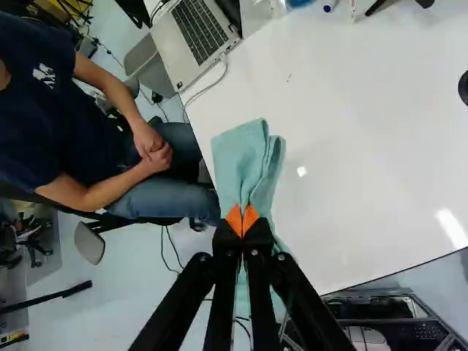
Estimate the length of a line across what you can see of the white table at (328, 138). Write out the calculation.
True size: about 54.9 cm
Edge pixels: (326, 14), (332, 290)
Size in pixels = sqrt((332 - 326)^2 + (290 - 14)^2) = 276 px
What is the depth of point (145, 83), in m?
1.42
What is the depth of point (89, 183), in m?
0.67
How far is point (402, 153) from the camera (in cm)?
28.5
